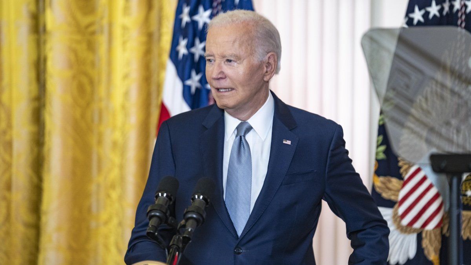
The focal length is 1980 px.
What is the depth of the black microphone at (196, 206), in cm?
457.0
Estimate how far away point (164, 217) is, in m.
4.589
